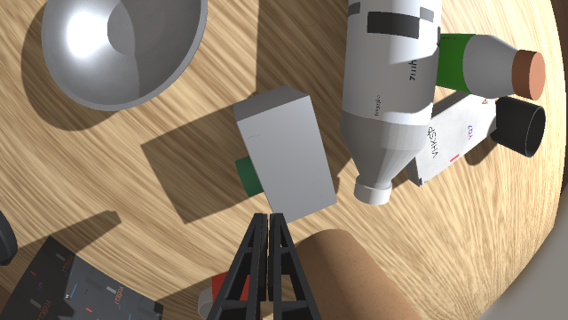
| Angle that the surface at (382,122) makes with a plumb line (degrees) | 51 |
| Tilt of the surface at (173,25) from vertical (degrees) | 60 |
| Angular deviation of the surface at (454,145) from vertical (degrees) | 90 |
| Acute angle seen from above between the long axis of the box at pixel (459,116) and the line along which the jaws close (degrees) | 24 |
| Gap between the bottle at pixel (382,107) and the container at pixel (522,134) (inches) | 6.7 |
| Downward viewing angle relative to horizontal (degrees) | 64 |
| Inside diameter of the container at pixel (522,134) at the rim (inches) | 2.5 |
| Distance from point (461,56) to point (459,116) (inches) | 4.0 |
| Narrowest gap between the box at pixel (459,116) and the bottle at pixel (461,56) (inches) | 1.1 |
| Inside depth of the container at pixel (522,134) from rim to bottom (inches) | 2.2 |
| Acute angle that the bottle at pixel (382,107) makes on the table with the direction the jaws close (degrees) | 87 |
